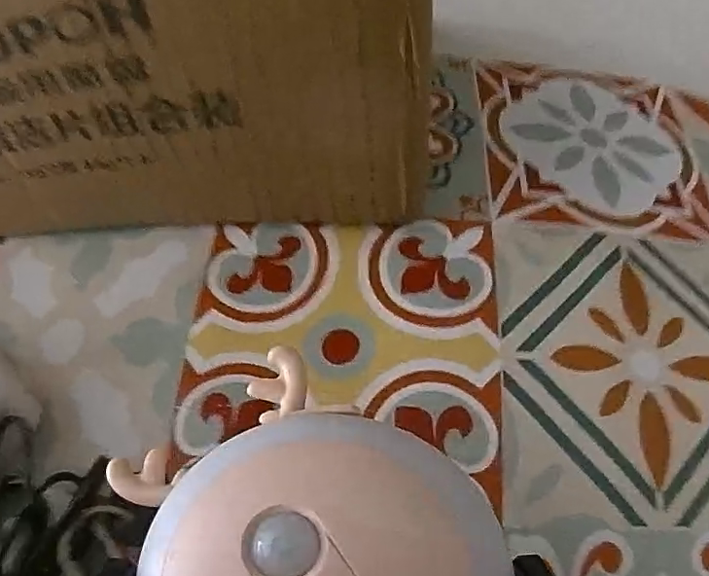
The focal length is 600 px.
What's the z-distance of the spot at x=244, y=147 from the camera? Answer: about 16.1 centimetres
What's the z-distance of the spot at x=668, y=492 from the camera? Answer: about 13.9 centimetres
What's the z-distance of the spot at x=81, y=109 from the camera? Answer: about 14.7 centimetres
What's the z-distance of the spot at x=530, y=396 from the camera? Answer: about 15.7 centimetres
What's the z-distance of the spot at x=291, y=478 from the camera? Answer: about 8.7 centimetres
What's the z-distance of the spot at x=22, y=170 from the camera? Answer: about 16.7 centimetres
